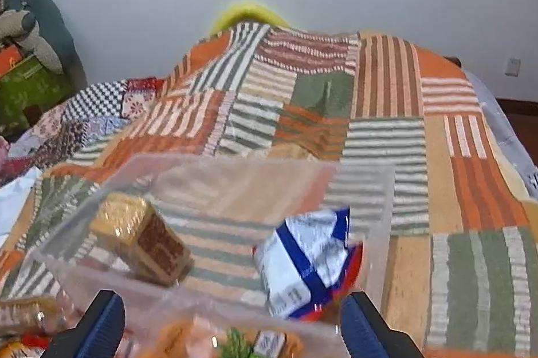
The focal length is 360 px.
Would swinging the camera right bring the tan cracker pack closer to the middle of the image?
no

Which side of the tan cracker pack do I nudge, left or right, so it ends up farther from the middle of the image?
right

